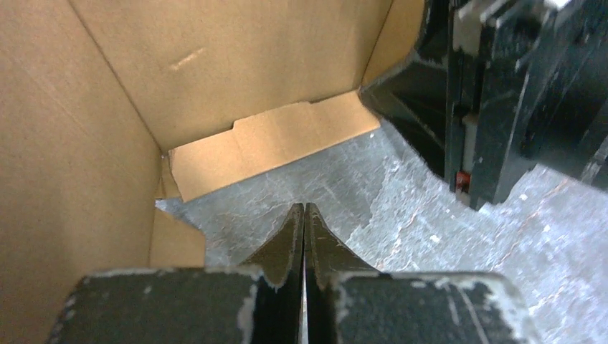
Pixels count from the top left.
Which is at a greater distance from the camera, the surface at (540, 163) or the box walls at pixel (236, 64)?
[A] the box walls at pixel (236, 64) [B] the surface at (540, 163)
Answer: A
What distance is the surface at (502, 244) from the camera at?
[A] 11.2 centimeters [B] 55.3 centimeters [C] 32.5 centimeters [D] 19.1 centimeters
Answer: D
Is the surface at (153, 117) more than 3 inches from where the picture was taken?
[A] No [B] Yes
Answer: B
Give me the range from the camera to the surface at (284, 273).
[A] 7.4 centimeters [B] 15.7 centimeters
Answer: A
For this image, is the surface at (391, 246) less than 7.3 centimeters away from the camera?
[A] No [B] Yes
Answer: A
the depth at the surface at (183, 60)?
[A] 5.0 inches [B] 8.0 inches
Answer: A
